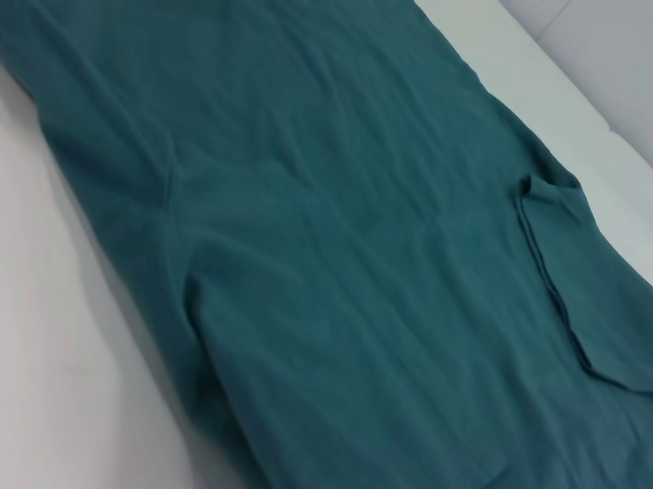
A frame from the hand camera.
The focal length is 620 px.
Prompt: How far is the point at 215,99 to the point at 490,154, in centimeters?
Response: 26.7 centimeters

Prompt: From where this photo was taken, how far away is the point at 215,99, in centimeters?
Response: 35.0 centimeters

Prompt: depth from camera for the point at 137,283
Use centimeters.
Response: 23.7 centimeters

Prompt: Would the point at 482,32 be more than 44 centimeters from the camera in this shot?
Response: yes

